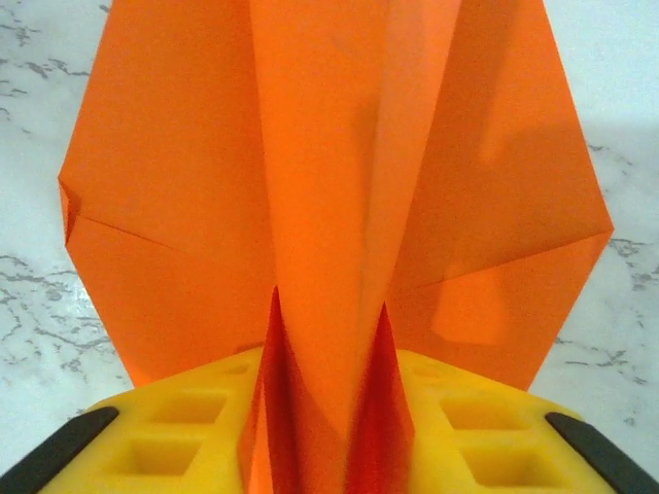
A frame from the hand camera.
how far away is the point at (184,117) from the camera in this shot
I need it in meters. Format: JSON
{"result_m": 0.095}
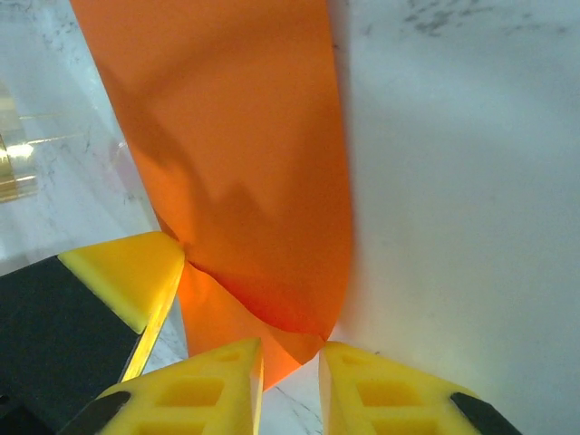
how far away is the point at (246,240) from the camera in this shot
I need it in meters. Format: JSON
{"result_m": 0.106}
